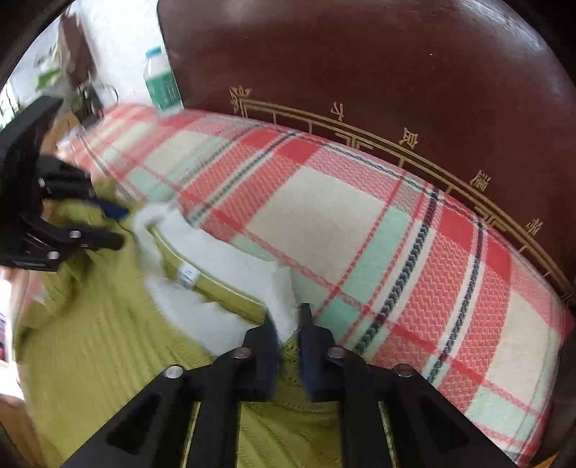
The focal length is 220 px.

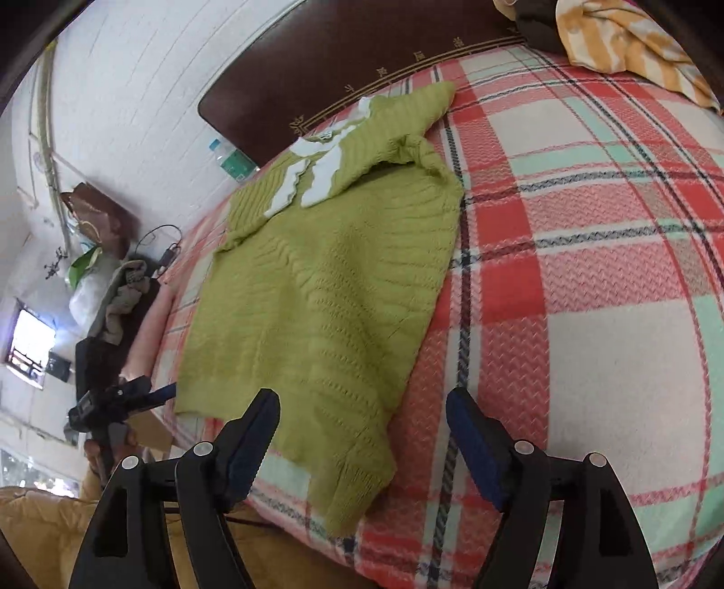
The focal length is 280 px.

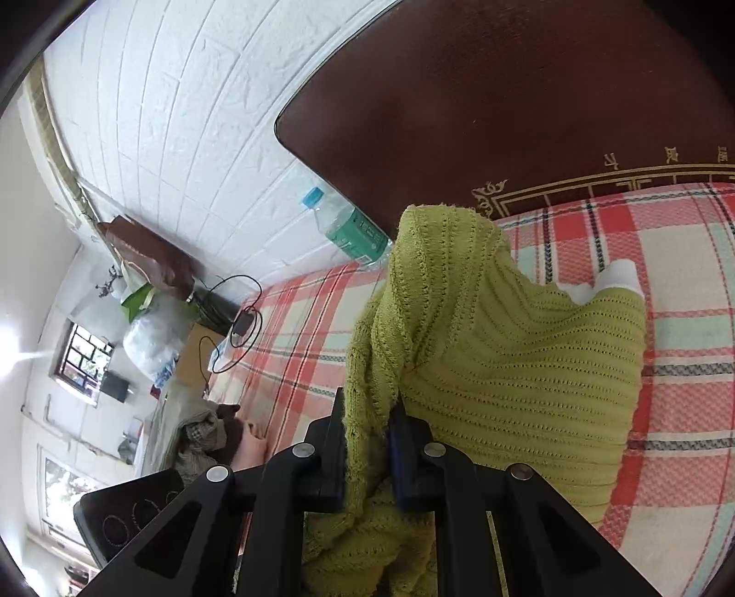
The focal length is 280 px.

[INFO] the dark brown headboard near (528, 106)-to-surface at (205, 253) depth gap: 58 cm
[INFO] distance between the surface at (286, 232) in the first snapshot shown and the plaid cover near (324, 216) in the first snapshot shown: 3 cm
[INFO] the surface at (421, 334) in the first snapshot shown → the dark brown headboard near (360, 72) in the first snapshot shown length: 21 cm
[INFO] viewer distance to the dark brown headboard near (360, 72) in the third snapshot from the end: 14 cm
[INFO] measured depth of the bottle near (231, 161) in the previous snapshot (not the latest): 57 cm
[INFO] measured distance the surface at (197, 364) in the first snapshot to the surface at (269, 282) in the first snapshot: 7 cm
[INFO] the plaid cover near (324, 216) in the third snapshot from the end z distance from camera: 17 cm
